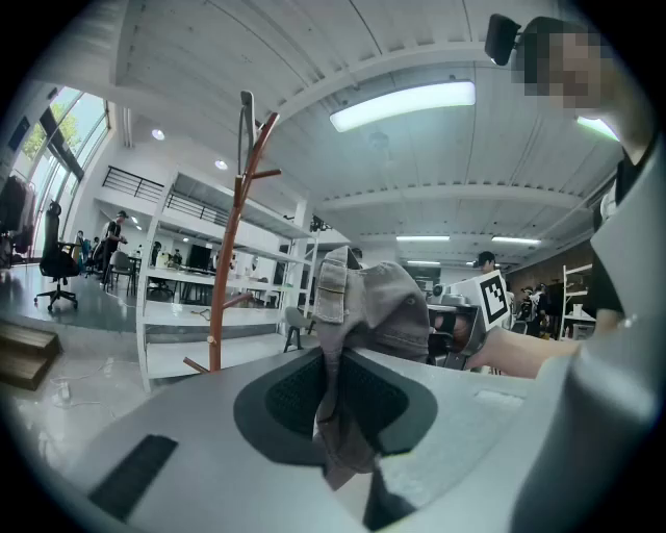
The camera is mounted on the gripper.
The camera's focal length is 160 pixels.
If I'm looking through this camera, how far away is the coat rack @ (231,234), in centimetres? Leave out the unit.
39
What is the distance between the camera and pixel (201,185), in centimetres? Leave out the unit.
110
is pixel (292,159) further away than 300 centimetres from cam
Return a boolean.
false
